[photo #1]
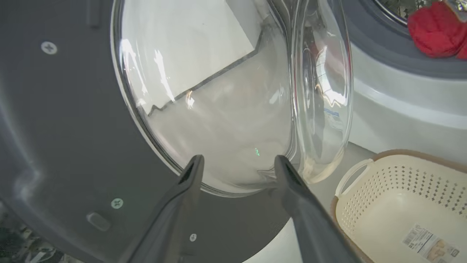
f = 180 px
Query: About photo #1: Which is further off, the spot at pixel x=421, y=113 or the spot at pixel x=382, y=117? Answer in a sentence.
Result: The farther one is the spot at pixel x=382, y=117.
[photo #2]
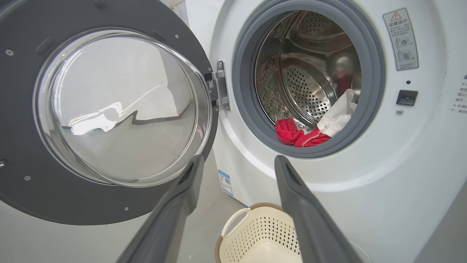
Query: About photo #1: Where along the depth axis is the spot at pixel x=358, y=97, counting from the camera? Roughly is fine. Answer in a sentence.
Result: I'd estimate 42 centimetres.
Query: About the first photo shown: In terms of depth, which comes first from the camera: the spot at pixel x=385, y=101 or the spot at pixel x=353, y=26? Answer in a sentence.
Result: It's the spot at pixel x=353, y=26.
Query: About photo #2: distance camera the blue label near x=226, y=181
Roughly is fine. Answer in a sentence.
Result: I'd estimate 72 centimetres.
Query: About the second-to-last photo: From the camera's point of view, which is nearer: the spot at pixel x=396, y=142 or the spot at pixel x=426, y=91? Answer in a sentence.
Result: The spot at pixel x=426, y=91 is closer to the camera.
